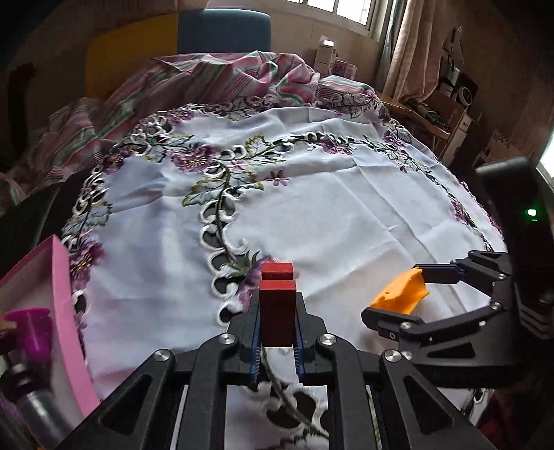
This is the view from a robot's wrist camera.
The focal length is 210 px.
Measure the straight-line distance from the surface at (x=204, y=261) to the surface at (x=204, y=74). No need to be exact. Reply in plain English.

It's about 450 mm.

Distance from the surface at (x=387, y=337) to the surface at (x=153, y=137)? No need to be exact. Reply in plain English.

Best guess: 404 mm.

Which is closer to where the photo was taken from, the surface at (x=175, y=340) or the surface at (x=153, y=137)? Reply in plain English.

the surface at (x=175, y=340)

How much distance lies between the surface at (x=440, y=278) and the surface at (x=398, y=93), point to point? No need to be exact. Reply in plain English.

Straight line: 1498 mm.

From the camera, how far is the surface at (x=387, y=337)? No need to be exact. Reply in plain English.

Estimated at 119 mm.

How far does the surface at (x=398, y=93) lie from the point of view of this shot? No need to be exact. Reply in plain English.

Approximately 993 mm.

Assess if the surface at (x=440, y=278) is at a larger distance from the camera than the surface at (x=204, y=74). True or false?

False

